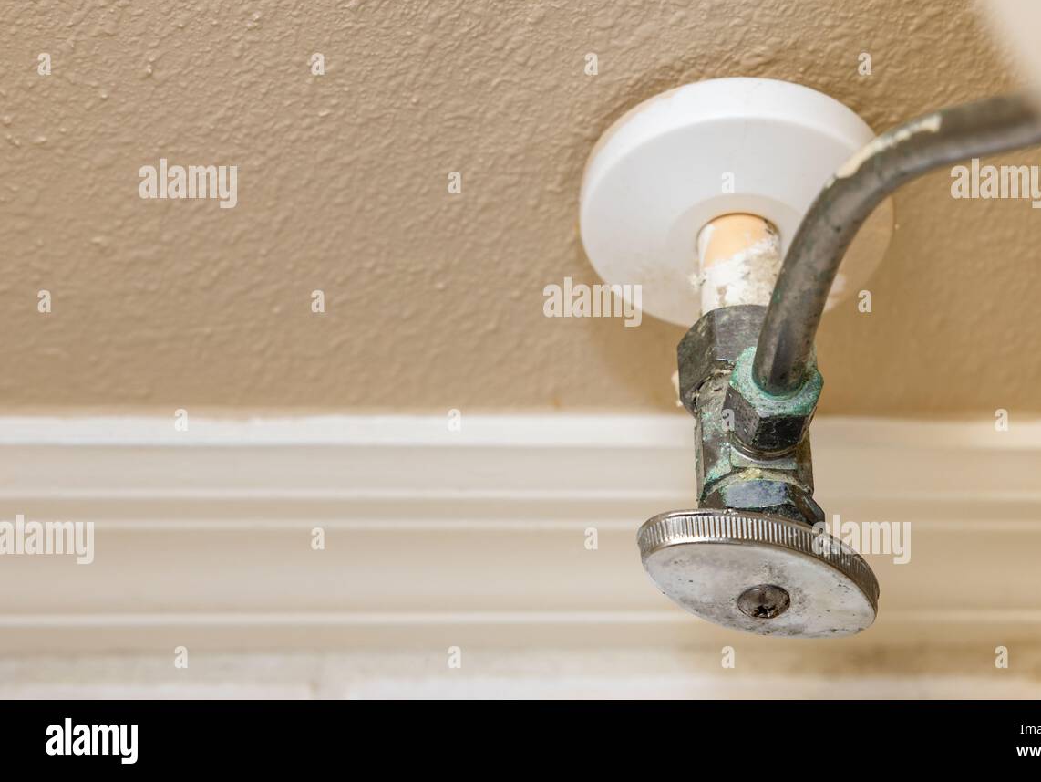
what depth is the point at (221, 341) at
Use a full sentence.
The point at (221, 341) lies at roughly 47.6 cm from the camera.

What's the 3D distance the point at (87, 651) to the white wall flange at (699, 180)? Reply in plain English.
Straight-line distance, the point at (87, 651) to the white wall flange at (699, 180): 25.2 cm.

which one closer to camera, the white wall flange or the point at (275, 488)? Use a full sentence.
Checking the white wall flange against the point at (275, 488), the one with less depth is the white wall flange.

